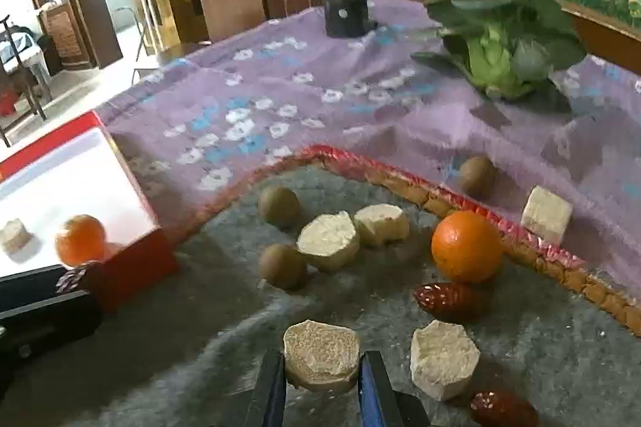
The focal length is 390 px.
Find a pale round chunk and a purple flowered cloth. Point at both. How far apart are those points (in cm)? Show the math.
Pale round chunk: at (321, 355), depth: about 11.8 cm
Purple flowered cloth: at (248, 97), depth: about 34.7 cm
Offset across the image: about 20.5 cm
Depth offset = 34.7 - 11.8 = 22.9 cm
Distance = sqrt(offset across the image^2 + depth offset^2) = sqrt(20.5^2 + 22.9^2) = 30.7 cm
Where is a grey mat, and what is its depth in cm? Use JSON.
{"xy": [623, 414], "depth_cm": 12.7}
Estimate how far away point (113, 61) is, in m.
3.035
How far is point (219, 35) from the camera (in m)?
1.526
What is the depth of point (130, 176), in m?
0.236
